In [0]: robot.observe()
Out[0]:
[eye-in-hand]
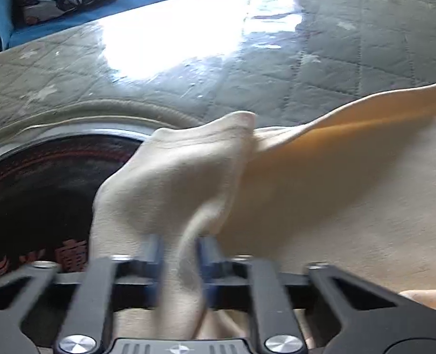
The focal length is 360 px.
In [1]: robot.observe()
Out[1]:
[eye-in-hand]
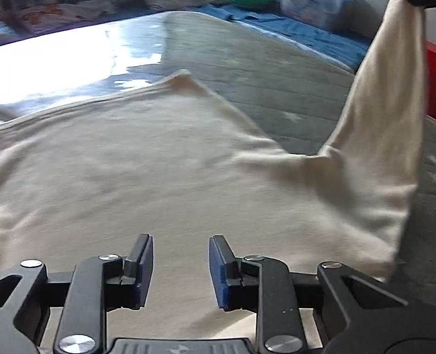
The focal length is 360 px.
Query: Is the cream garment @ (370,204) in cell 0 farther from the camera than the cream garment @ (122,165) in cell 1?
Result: nope
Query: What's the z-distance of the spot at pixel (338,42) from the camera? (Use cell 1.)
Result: around 175.9 centimeters
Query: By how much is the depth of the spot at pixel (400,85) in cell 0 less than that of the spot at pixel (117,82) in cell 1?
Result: 13.6 centimeters
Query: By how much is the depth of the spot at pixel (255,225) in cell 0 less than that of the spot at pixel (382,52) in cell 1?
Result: 6.2 centimeters
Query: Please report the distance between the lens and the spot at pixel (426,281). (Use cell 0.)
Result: around 15.7 centimeters
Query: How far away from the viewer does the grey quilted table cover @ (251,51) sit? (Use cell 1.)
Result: around 54.9 centimeters
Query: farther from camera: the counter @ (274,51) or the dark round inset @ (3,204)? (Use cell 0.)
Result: the counter
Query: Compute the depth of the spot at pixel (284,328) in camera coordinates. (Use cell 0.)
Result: around 6.9 centimeters
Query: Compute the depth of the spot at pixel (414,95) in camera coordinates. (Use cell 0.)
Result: around 24.0 centimeters
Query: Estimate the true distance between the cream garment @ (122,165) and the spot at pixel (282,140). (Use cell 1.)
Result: around 15.9 centimeters
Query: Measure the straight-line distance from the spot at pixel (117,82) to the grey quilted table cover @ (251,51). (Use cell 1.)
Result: around 24.0 centimeters
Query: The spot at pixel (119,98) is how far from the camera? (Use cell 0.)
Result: around 28.6 centimeters
